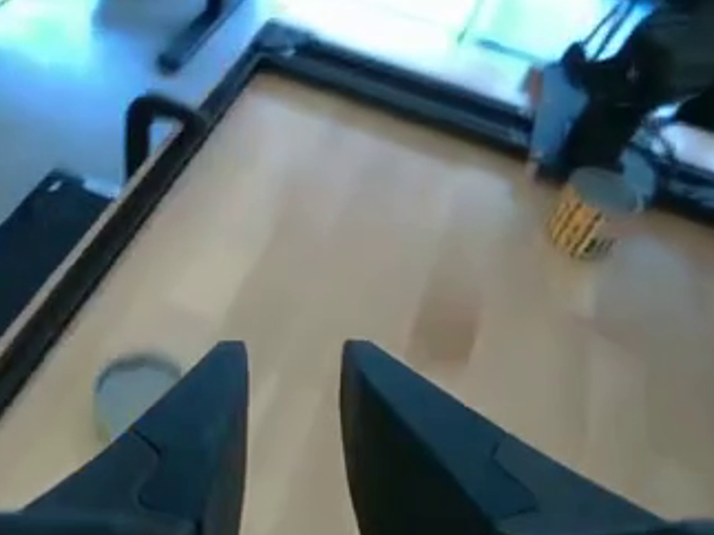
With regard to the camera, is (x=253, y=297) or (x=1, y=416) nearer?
(x=1, y=416)

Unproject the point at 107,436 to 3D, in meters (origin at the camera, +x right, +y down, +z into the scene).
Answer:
(-0.167, 0.113, 0.459)

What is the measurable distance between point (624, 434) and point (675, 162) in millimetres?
355

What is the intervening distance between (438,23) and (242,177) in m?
2.164

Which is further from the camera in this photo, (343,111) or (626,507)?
(343,111)

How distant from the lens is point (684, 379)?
0.642m

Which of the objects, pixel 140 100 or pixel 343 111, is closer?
pixel 140 100

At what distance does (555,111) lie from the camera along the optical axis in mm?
782

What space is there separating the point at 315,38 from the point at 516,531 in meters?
0.829

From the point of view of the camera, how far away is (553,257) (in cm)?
70.3

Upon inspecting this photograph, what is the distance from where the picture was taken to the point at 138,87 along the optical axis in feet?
6.974

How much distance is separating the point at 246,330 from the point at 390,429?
478 millimetres

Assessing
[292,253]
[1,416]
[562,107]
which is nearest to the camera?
[1,416]

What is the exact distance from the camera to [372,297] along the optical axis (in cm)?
61.0

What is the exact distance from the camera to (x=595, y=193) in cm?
68.6

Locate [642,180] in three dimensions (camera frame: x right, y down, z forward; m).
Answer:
(0.276, -0.088, 0.770)

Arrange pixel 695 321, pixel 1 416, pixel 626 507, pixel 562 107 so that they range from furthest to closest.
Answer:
pixel 562 107 → pixel 695 321 → pixel 1 416 → pixel 626 507

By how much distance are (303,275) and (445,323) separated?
4.79 inches

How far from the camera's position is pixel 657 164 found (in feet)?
2.599

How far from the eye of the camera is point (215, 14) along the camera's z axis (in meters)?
2.447

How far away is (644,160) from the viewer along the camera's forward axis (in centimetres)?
78.4

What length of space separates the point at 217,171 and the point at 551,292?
31.9cm

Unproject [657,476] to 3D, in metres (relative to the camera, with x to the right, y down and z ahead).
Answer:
(0.211, 0.150, 0.565)
